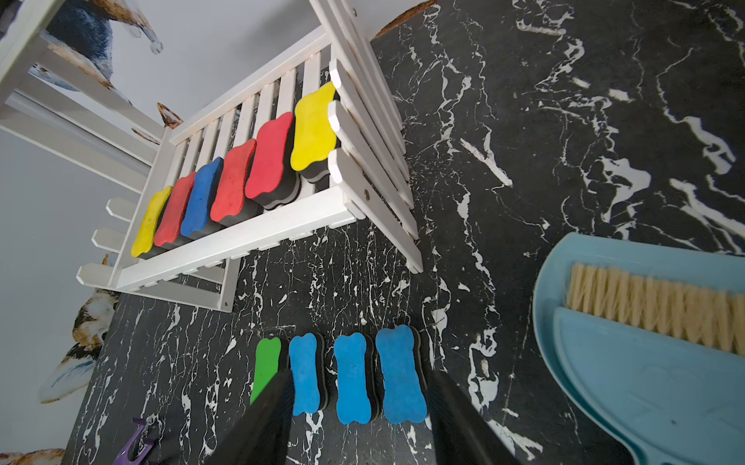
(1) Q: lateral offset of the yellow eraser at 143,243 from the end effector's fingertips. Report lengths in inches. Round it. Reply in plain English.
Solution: Roughly 8 inches to the left.
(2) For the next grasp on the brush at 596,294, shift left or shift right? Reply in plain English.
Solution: That's right.
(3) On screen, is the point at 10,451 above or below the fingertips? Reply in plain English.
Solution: In the photo, the point at 10,451 is below the fingertips.
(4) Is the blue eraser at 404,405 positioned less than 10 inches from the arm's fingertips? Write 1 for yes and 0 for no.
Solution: 1
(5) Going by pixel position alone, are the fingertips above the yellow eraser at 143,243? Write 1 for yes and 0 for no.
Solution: 0.
